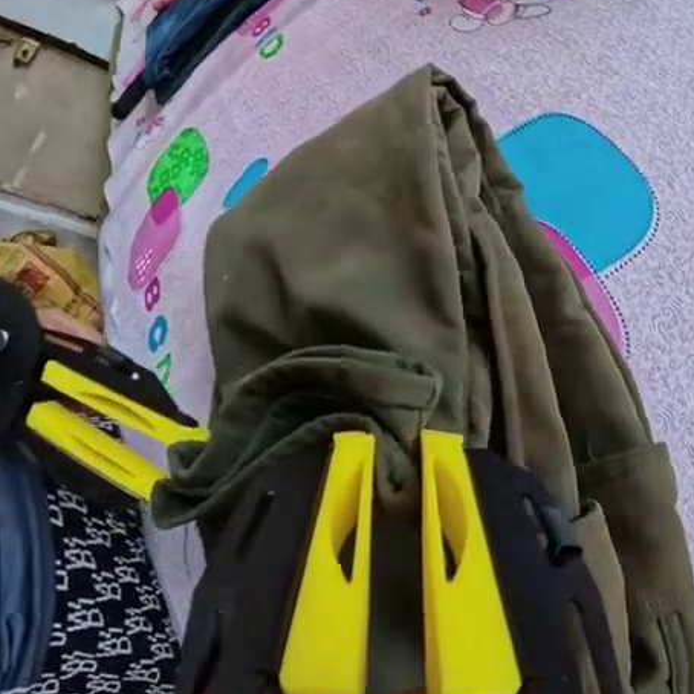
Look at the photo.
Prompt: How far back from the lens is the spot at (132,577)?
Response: 444 millimeters

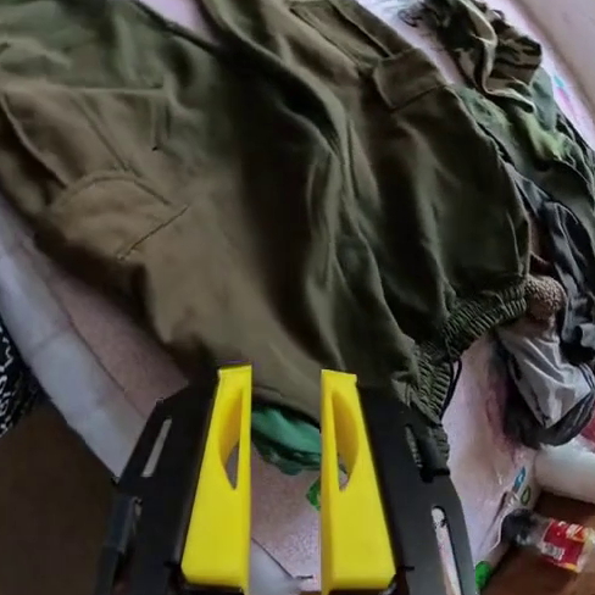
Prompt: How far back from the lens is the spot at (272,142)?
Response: 407 millimeters

